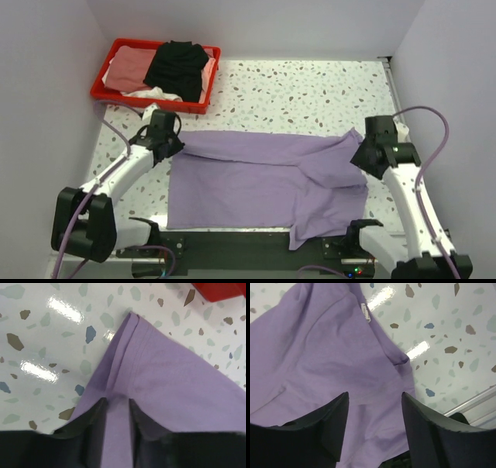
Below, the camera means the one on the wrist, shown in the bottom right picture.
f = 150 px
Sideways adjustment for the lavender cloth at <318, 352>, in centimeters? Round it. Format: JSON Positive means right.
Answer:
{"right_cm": -10}
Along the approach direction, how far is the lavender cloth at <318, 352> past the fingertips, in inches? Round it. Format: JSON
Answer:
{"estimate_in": 5}
